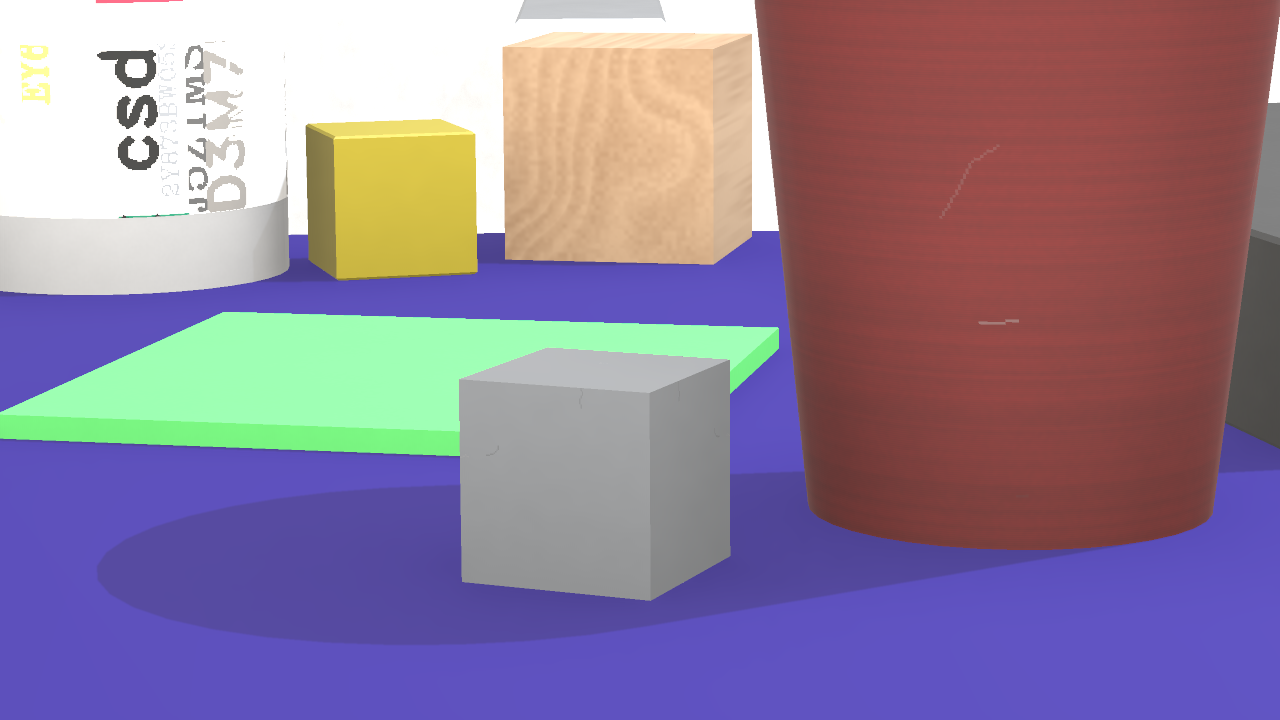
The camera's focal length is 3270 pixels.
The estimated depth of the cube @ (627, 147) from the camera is 67.2cm.
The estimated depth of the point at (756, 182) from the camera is 330.1cm.
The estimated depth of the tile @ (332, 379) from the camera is 52.0cm.
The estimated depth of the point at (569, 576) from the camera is 39.4cm.
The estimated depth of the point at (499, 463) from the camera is 39.6cm.
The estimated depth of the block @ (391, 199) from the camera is 65.3cm.
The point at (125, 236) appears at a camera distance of 63.5cm.
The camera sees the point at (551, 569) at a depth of 39.5cm.
